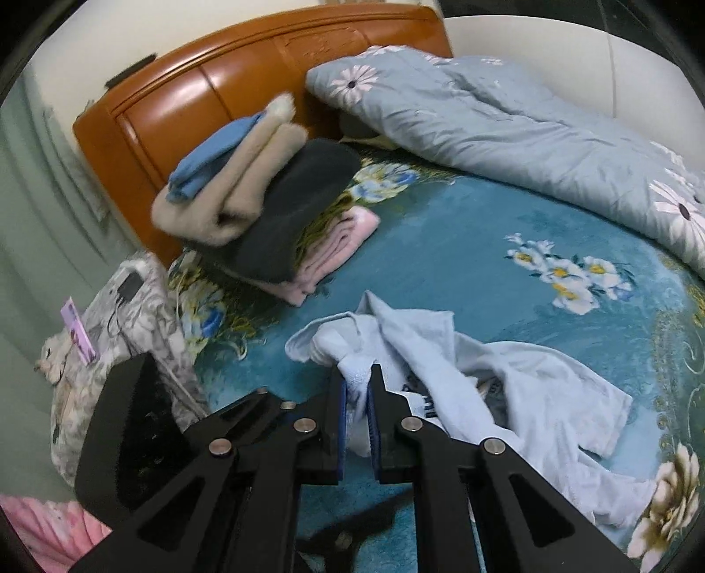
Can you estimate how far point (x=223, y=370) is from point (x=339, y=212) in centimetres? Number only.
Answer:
32
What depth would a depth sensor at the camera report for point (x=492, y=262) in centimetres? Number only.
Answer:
37
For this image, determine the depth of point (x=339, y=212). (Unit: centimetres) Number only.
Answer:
43
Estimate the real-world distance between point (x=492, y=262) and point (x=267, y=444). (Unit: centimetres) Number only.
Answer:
39
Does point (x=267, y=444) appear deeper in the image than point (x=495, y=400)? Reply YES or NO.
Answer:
NO
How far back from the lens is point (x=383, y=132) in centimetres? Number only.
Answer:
61
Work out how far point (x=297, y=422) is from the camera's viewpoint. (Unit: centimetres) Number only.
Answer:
8
